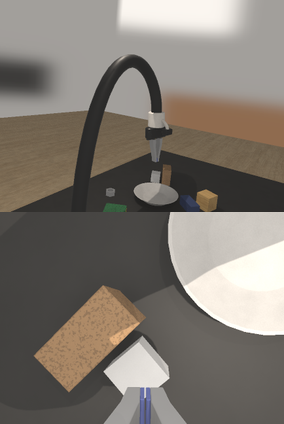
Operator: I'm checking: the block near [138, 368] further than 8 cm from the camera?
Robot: Yes
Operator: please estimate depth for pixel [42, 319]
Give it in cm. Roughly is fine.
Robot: It's roughly 23 cm from the lens.
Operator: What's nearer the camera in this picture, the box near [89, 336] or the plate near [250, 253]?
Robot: The box, it seems.
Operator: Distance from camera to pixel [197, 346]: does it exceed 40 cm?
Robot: No
